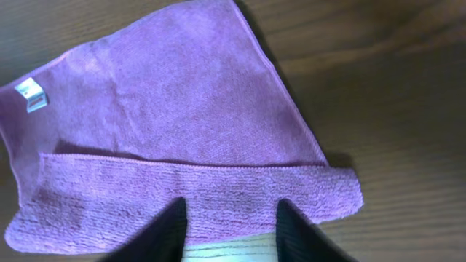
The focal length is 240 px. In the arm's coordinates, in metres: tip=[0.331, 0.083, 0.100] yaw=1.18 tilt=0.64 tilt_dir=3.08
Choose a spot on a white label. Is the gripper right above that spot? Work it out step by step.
White label: pixel (30, 89)
Going straight down, the gripper lands at: (261, 193)
Offset right in the picture ≈ -0.260 m
Offset up in the picture ≈ 0.107 m
Picture right, in the arm's axes = (cos(yaw), sin(yaw)) = (cos(1.18), sin(1.18)) = (0.381, 0.925)
Picture up, in the arm's axes = (-sin(yaw), cos(yaw)) = (-0.925, 0.381)
Move = offset right · picture right + offset up · picture up = -0.260 · (0.381, 0.925) + 0.107 · (-0.925, 0.381) = (-0.198, -0.200) m
New position = tip + move = (0.331, 0.083) + (-0.198, -0.200) = (0.133, -0.117) m
Length of the move = √((-0.198)² + (-0.200)²) = 0.281 m
Lined up (within 0.02 m)? 0.281 ≥ 0.02, so no
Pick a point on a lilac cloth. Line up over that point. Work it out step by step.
Lilac cloth: pixel (169, 123)
Going straight down, the gripper lands at: (261, 193)
Offset right in the picture ≈ -0.087 m
Offset up in the picture ≈ 0.062 m
Picture right, in the arm's axes = (cos(yaw), sin(yaw)) = (cos(1.18), sin(1.18)) = (0.381, 0.925)
Picture up, in the arm's axes = (-sin(yaw), cos(yaw)) = (-0.925, 0.381)
Move = offset right · picture right + offset up · picture up = -0.087 · (0.381, 0.925) + 0.062 · (-0.925, 0.381) = (-0.090, -0.057) m
New position = tip + move = (0.331, 0.083) + (-0.090, -0.057) = (0.241, 0.026) m
Length of the move = √((-0.090)² + (-0.057)²) = 0.107 m
Lined up already (within 0.02 m)? 0.107 ≥ 0.02, so no
